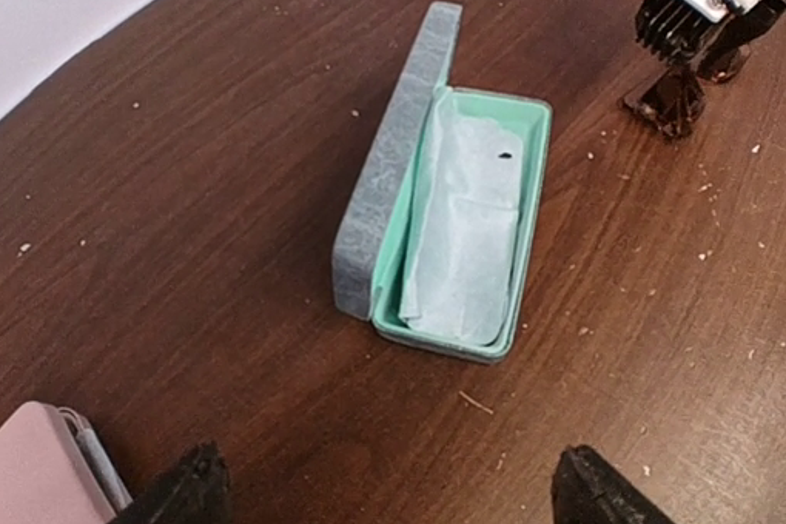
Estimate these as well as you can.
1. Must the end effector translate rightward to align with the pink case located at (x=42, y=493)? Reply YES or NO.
NO
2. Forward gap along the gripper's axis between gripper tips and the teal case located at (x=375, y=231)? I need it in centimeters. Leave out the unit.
10
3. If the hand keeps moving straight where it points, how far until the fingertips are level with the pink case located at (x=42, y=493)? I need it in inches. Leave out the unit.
2
